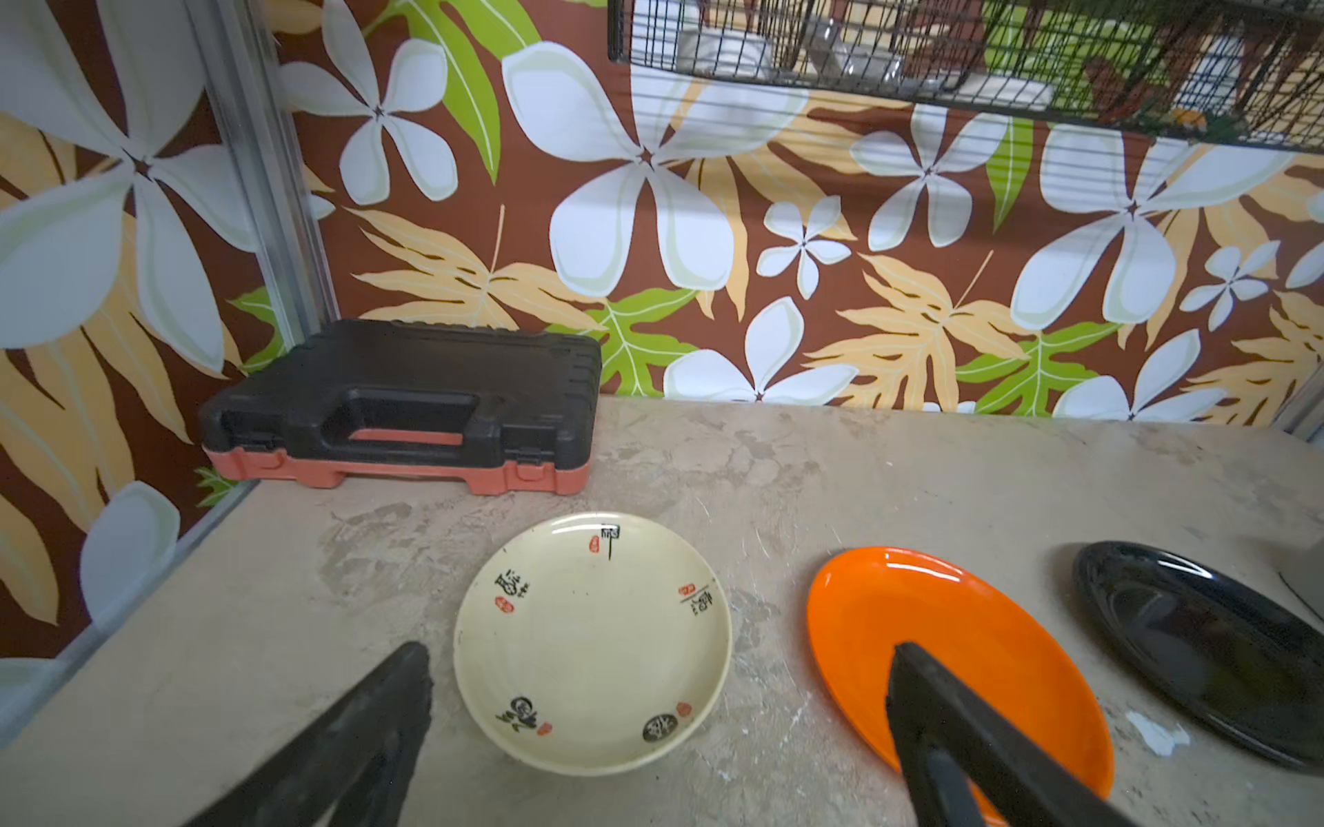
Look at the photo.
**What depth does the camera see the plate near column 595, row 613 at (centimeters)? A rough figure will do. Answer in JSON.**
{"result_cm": 28}

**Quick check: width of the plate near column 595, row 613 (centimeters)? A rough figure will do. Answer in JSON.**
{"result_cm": 15}

